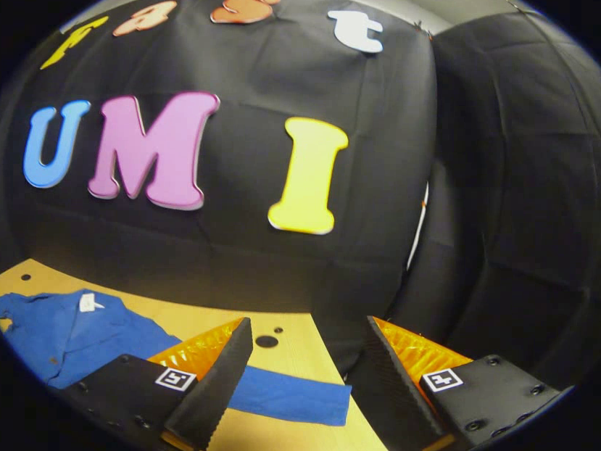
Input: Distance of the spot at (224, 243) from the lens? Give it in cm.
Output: Approximately 54.1 cm
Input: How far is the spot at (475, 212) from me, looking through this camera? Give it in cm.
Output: Approximately 53.7 cm
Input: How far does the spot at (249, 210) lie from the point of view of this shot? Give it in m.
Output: Approximately 0.531 m
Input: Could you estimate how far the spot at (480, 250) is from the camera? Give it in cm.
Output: Approximately 51.3 cm
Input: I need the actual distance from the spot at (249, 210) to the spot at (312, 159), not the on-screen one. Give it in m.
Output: Approximately 0.205 m
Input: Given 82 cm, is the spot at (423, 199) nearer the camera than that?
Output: Yes
